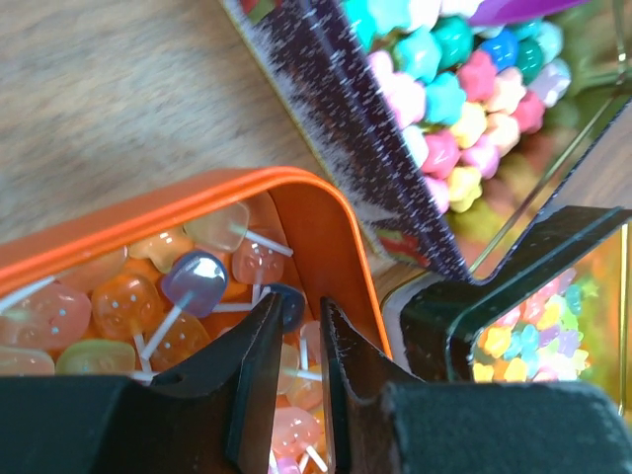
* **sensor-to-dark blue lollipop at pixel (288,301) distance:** 0.15 m
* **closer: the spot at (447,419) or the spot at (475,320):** The spot at (447,419)
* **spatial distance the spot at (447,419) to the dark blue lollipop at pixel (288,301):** 0.12 m
